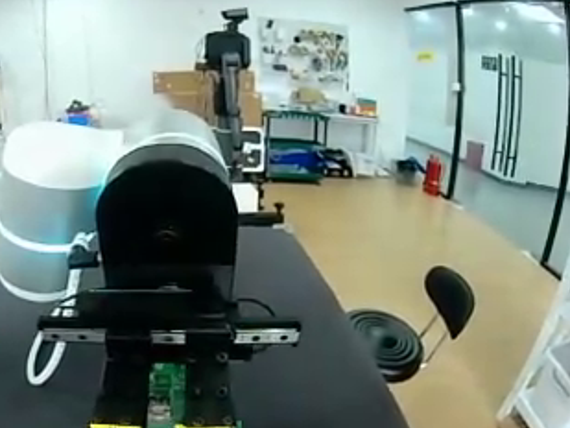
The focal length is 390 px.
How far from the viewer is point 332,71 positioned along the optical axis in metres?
4.22

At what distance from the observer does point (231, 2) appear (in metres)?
3.64

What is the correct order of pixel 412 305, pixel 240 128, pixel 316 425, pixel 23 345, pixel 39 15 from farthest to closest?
pixel 39 15
pixel 240 128
pixel 412 305
pixel 23 345
pixel 316 425

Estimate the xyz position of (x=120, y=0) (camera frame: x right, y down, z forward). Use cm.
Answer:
(-140.9, -223.1, 326.9)

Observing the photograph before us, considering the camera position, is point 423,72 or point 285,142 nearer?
point 285,142

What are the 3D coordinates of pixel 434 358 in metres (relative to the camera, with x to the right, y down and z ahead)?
(0.726, 0.601, 1.619)

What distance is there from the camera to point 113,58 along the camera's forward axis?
3.41m

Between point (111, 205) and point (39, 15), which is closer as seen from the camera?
point (111, 205)

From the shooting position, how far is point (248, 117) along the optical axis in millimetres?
3462

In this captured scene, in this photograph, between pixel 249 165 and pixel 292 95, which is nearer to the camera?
pixel 249 165

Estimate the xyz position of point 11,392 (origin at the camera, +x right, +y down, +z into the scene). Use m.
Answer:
(-0.303, 0.199, 0.327)

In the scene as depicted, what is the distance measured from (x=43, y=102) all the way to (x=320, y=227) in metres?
2.94

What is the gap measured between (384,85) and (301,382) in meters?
4.57

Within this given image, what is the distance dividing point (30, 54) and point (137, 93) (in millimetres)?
1211

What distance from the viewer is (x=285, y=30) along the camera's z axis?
391.6 cm

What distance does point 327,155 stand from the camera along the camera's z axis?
13.656ft

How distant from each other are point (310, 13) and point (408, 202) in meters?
2.21

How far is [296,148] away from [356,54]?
4.806 feet

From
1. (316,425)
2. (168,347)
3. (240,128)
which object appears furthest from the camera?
(240,128)

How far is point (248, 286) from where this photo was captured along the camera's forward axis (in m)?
0.62

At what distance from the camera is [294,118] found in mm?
4035

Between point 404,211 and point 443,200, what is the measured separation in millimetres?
894

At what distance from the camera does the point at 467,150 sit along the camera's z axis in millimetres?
4209
